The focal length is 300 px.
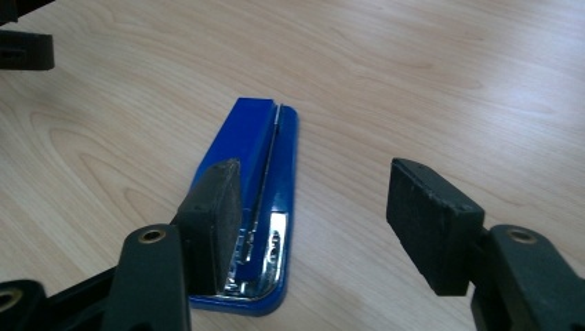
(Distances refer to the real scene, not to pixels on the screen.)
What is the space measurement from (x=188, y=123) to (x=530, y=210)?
0.754 feet

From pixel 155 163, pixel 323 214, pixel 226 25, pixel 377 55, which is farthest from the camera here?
pixel 226 25

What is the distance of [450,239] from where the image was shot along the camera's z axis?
0.233 feet

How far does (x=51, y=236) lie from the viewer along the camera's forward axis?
175mm

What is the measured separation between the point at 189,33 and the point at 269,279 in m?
0.24

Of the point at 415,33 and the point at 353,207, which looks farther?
the point at 415,33

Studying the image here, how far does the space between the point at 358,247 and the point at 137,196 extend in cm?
13.8

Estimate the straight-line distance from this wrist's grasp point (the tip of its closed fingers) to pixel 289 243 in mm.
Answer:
62

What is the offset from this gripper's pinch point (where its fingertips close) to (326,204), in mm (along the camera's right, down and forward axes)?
(12, 17, 70)

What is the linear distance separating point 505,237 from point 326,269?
10.7 centimetres

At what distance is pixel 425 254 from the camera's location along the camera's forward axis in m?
0.08

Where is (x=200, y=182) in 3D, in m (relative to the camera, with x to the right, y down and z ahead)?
(-0.025, 0.005, 0.084)

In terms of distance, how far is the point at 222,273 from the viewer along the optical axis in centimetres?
7.6

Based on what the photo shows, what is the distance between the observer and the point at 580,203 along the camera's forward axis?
0.18m

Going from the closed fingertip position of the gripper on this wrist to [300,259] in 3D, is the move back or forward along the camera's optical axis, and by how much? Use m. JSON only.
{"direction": "forward", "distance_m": 0.052}

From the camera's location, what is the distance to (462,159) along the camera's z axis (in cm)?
19.8

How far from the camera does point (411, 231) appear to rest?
8.6 cm

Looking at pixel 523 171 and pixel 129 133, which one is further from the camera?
pixel 129 133

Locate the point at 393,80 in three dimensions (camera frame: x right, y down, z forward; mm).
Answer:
(82, -68, 242)

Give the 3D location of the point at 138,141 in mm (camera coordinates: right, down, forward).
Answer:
(-109, -17, 213)

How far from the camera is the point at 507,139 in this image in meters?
0.21

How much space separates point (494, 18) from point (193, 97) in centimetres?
29.1

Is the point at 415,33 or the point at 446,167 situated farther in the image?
the point at 415,33

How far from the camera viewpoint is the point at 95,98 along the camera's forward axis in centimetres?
23.8

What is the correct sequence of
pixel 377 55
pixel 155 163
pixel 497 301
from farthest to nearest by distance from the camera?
pixel 377 55 → pixel 155 163 → pixel 497 301

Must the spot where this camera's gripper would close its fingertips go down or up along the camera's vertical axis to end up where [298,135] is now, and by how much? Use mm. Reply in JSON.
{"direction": "up", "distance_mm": 27}

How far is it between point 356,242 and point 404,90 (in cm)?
13.3
